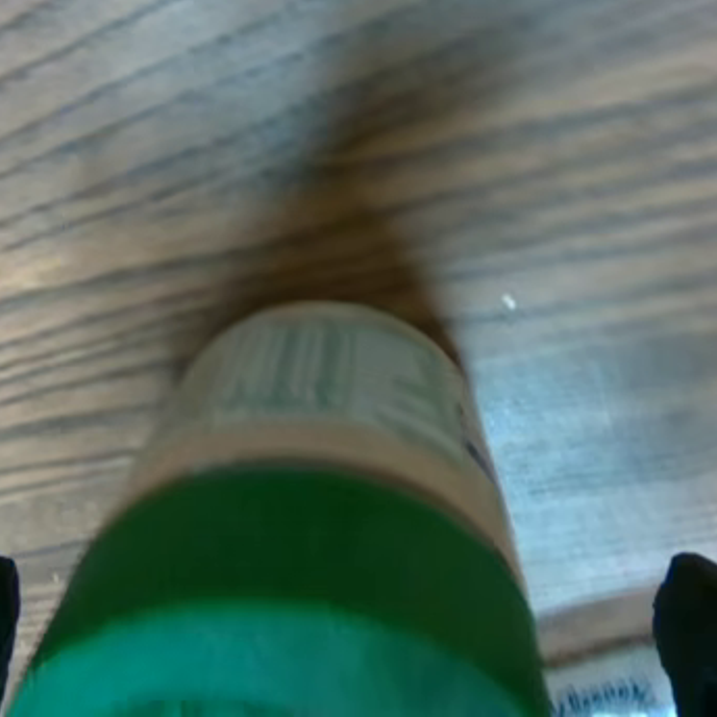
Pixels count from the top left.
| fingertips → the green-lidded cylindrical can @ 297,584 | 2.8cm |
